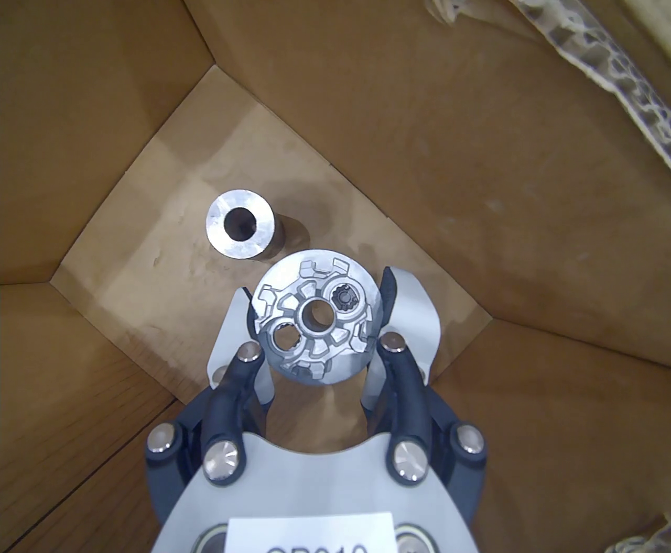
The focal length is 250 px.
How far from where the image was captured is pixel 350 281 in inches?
4.41

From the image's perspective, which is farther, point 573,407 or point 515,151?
point 573,407

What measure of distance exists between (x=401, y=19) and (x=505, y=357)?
181mm

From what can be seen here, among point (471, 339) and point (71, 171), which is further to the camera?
point (471, 339)

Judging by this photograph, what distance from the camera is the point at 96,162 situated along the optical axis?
161 millimetres

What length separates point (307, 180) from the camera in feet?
0.620

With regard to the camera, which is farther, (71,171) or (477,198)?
(71,171)

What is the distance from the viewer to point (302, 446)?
20.3 centimetres

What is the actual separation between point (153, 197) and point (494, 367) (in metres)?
0.270

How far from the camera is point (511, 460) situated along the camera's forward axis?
0.112 metres

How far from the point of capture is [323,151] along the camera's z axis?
0.178 metres

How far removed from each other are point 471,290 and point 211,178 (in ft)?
0.694

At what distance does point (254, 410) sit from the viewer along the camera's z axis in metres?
0.080

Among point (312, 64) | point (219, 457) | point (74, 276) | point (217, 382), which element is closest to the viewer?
point (219, 457)

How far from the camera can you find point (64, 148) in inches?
5.44

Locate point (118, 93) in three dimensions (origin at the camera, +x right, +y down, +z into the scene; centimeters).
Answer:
(-12.4, -11.0, 14.1)

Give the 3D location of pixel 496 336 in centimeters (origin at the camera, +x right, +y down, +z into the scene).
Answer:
(12.2, 4.3, 17.8)

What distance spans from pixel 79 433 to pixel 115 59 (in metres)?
0.201

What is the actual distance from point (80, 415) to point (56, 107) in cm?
16.7

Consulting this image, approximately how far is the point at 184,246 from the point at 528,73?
21.0cm

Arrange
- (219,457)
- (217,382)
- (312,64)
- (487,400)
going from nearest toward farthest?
1. (219,457)
2. (217,382)
3. (312,64)
4. (487,400)

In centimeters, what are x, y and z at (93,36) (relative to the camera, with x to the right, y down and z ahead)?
(-11.4, -12.0, 10.9)

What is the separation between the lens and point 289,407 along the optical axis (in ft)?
0.661
